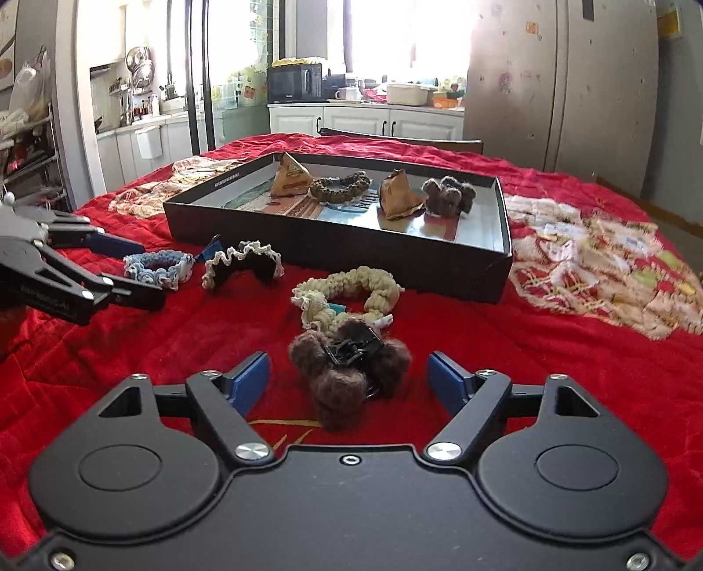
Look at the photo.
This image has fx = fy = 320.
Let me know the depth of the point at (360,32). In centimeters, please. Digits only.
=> 196.4
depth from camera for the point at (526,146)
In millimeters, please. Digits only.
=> 1208
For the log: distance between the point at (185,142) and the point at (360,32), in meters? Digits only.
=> 1.648
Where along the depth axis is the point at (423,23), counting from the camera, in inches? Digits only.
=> 68.0
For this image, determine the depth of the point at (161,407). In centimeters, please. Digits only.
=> 7.4
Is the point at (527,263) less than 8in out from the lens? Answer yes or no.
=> No.
